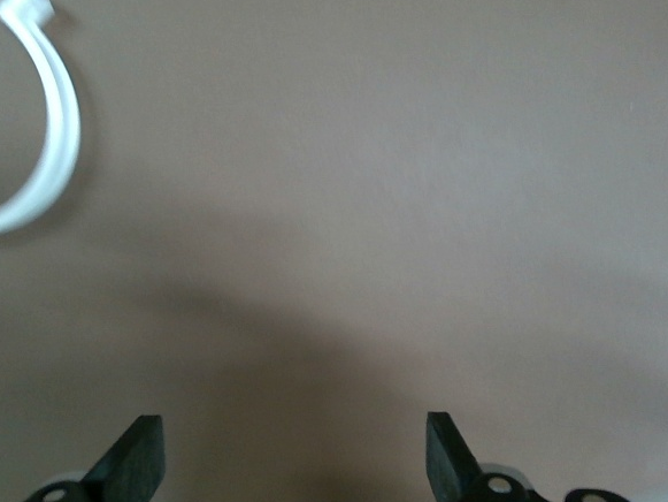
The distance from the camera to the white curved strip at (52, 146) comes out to 28.1 centimeters.
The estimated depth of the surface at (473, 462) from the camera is 11.7 centimeters.
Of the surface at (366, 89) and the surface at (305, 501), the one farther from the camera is the surface at (305, 501).
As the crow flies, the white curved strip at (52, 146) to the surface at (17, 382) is 17.7 centimeters.
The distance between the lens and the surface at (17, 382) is 32.1 centimeters.
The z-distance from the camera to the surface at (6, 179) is 29.6 centimeters.
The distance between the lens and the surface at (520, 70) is 31.9 centimeters.
